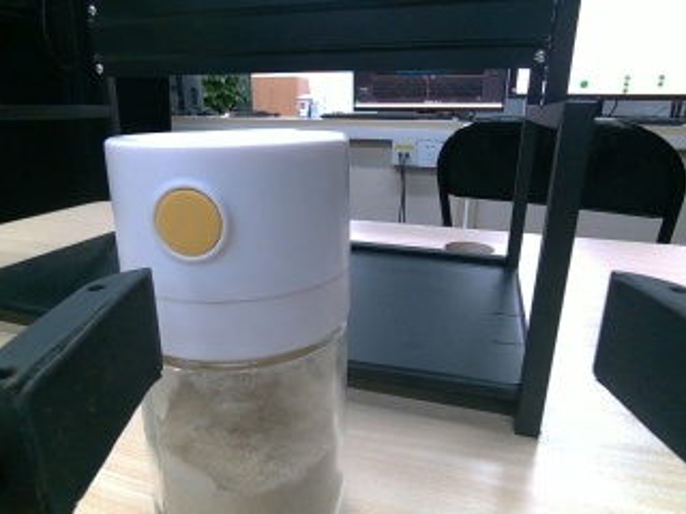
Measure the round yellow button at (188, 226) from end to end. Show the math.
Real size ≈ 1.3 cm
Edge pixels: (188, 189), (188, 255)
Size in the image = 255 - 189 = 66 px
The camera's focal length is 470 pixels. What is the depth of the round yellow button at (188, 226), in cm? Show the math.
Distance = focal length * real size / size in the image = 470 * 1.3 / 66 = 9.3 cm
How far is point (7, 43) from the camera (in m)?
1.34
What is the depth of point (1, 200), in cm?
139.6
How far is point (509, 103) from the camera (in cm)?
176.6
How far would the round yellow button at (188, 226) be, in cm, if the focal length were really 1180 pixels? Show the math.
Distance = focal length * real size / size in the image = 1180 * 1.3 / 66 = 23.2 cm
